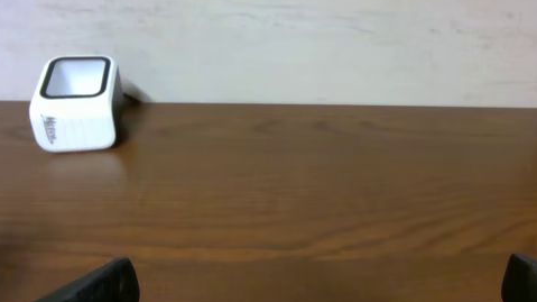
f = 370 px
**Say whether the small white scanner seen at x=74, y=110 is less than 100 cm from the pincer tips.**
yes

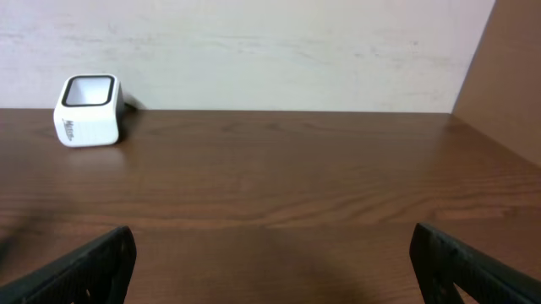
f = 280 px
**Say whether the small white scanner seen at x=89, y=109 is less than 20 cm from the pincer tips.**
no

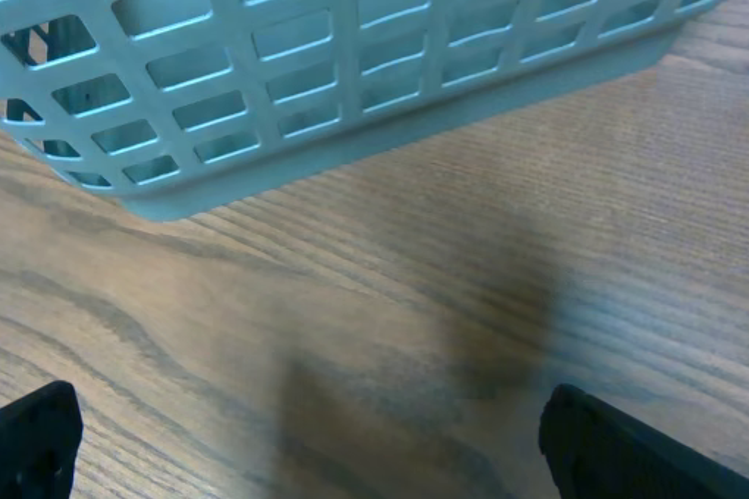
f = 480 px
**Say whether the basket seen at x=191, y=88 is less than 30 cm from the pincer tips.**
yes

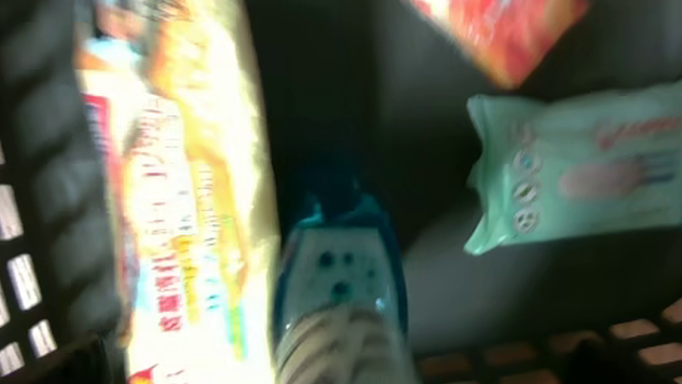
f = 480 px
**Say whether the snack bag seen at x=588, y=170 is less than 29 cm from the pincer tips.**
yes

